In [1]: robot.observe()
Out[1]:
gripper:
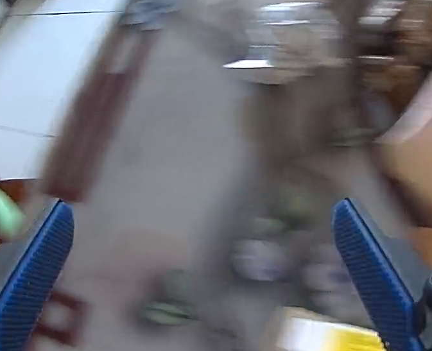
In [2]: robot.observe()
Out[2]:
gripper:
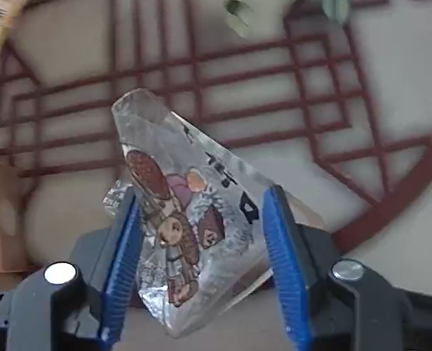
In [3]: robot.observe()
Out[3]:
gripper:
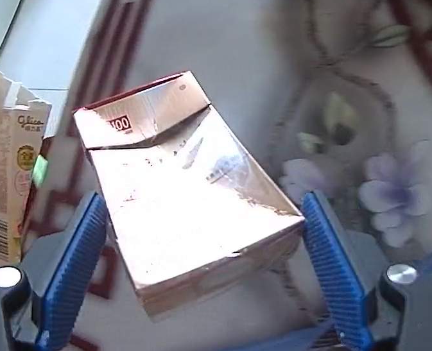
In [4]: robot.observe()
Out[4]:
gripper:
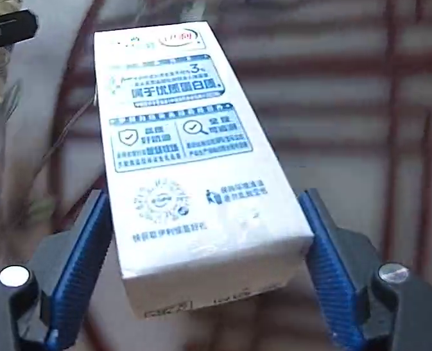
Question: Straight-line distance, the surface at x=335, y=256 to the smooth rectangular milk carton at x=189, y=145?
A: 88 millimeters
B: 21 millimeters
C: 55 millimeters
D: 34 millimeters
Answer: C

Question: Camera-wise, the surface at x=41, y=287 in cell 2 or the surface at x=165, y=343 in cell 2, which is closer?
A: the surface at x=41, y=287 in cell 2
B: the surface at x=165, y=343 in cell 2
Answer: A

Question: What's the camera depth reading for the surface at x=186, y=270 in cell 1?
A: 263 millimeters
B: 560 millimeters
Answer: A

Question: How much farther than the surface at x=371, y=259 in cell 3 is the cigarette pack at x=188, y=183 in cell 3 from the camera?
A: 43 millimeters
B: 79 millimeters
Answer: A

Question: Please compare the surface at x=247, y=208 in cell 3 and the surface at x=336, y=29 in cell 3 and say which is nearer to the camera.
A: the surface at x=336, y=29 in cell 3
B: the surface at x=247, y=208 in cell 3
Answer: B

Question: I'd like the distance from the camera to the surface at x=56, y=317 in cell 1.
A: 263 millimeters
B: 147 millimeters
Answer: A

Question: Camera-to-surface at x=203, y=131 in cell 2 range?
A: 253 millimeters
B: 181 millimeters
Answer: B

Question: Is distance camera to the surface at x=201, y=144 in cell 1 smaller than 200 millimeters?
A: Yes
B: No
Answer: B

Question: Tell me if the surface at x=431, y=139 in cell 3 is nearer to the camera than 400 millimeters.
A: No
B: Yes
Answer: B

